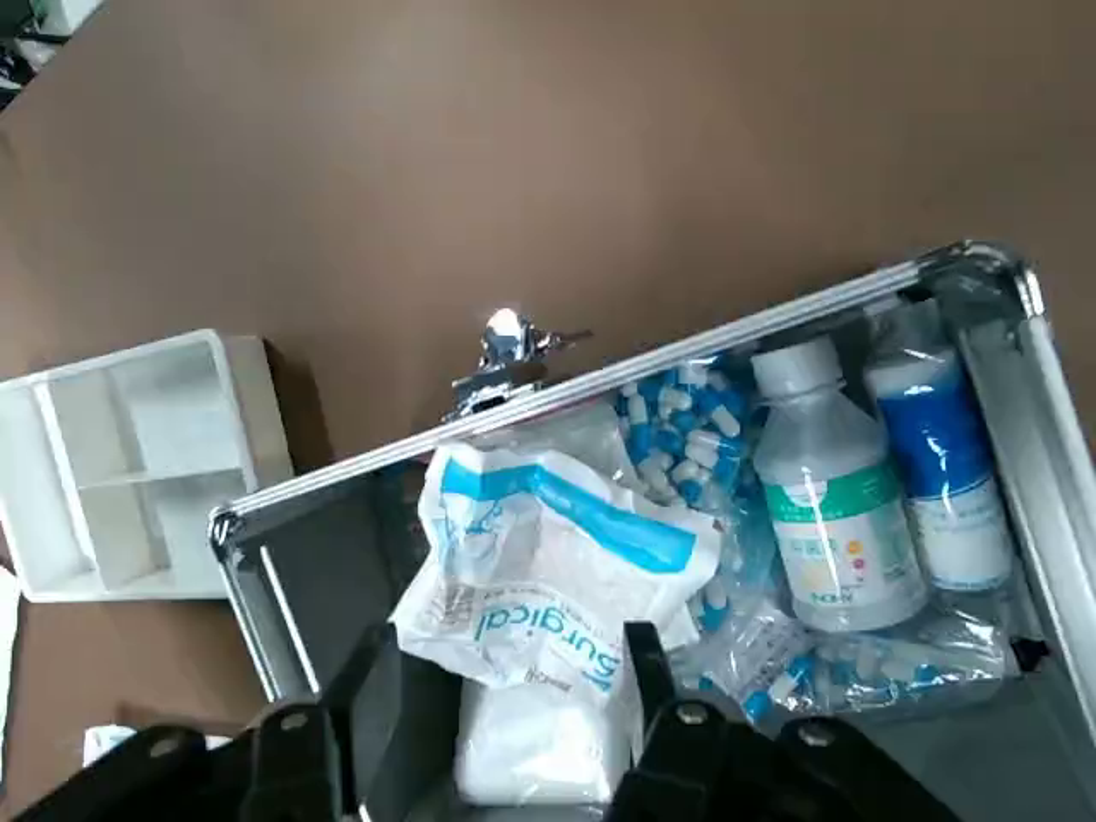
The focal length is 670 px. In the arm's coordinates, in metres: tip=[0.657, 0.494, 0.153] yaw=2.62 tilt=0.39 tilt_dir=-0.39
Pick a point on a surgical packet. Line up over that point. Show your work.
Surgical packet: pixel (542, 583)
Where the gripper would land: (587, 565)
Offset right in the picture: about -0.016 m
Offset up in the picture: about -0.009 m
Picture right, in the arm's axes = (cos(yaw), sin(yaw)) = (cos(2.62), sin(2.62)) = (-0.867, 0.498)
Picture up, in the arm's axes = (-sin(yaw), cos(yaw)) = (-0.498, -0.867)
Move = offset right * picture right + offset up * picture up = -0.016 * (-0.867, 0.498) + (-0.009) * (-0.498, -0.867) = (0.018, 0.000) m
Target = tip + move = (0.657, 0.494) + (0.018, 0.000) = (0.675, 0.494) m
Distance to move = sqrt(0.018^2 + 0.000^2) = 0.018 m
Lined up before moving (within 0.02 m)? 0.018 < 0.02, so yes
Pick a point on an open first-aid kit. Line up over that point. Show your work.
Open first-aid kit: pixel (959, 274)
Where the gripper would land: (587, 565)
Offset right in the picture: about 0.089 m
Offset up in the picture: about 0.084 m
Picture right, in the arm's axes = (cos(yaw), sin(yaw)) = (cos(2.62), sin(2.62)) = (-0.867, 0.498)
Picture up, in the arm's axes = (-sin(yaw), cos(yaw)) = (-0.498, -0.867)
Move = offset right * picture right + offset up * picture up = 0.089 * (-0.867, 0.498) + 0.084 * (-0.498, -0.867) = (-0.119, -0.029) m
Target = tip + move = (0.657, 0.494) + (-0.119, -0.029) = (0.538, 0.465) m
Distance to move = sqrt((-0.119)^2 + (-0.029)^2) = 0.122 m
Lined up before moving (within 0.02 m)? 0.122 >= 0.02, so no
